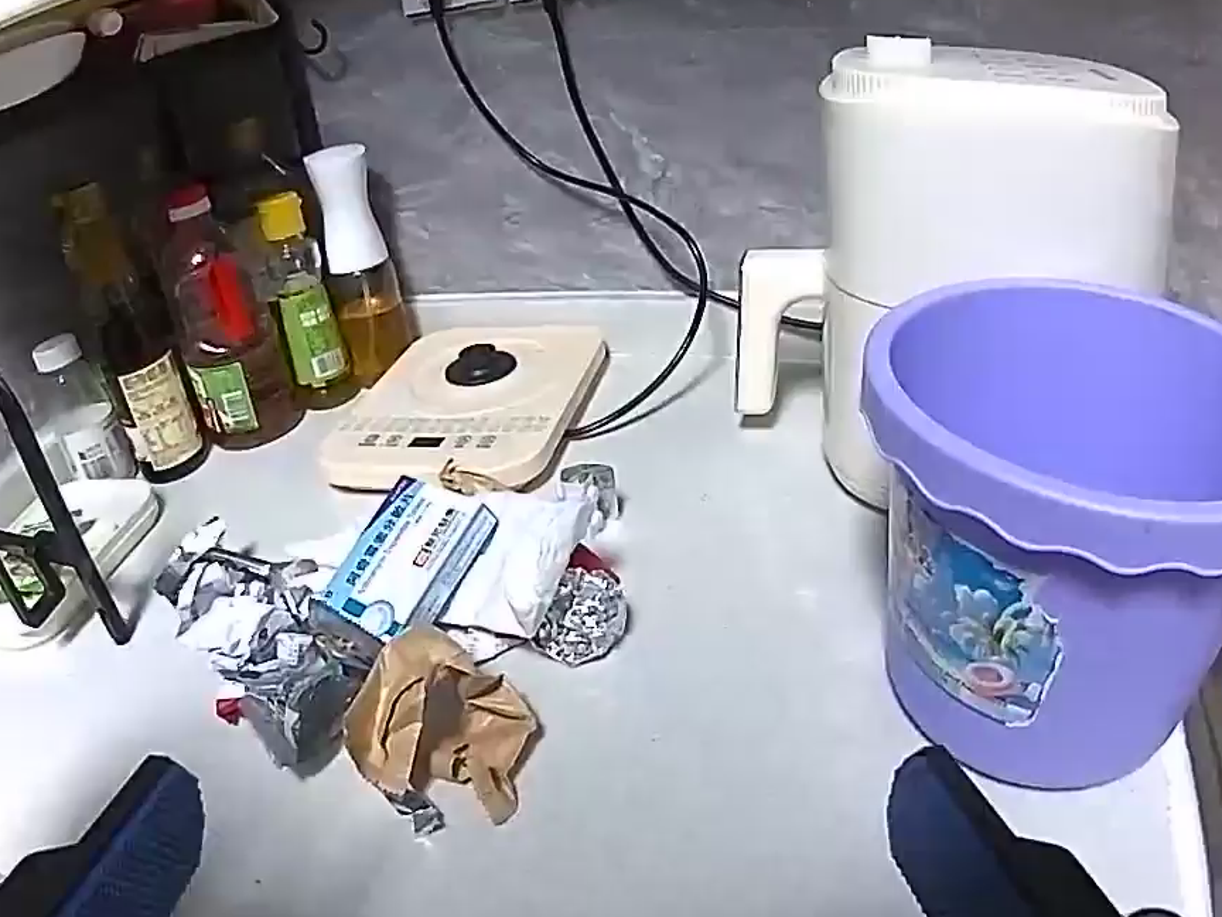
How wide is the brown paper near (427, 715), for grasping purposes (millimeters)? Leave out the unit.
79
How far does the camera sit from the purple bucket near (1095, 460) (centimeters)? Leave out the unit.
36.6
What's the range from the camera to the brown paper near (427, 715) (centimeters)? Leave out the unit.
36.7
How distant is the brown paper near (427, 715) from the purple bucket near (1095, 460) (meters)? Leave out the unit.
0.341
